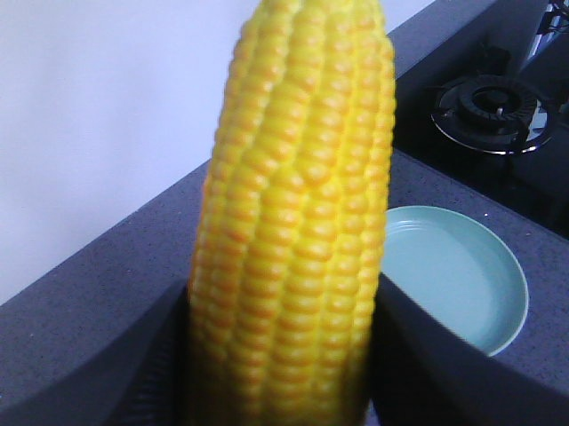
**What's the z-distance of pixel (156, 318) from the camera?**
9.8 cm

**Need depth of pixel (316, 151) from the camera.**
9.2 cm

**Work out how far pixel (156, 361) is from pixel (127, 238).**
53.1 cm

**What is the distance between the camera and pixel (384, 51)?**
10.1 cm

**how far away is pixel (239, 181) from the camera in this shot**
9.4 cm

**Relative to pixel (156, 361), how far back does pixel (127, 238) sit?**
50.2 cm

